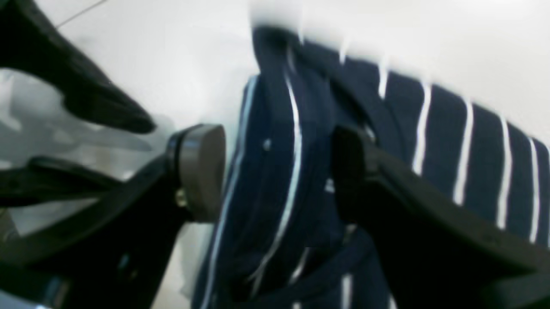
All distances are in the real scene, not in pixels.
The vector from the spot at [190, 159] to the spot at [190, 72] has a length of 0.110 metres.
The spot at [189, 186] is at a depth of 0.084 metres.
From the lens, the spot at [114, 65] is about 0.164 metres away.
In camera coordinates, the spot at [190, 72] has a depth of 0.168 metres.
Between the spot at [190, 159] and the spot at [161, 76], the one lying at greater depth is the spot at [161, 76].
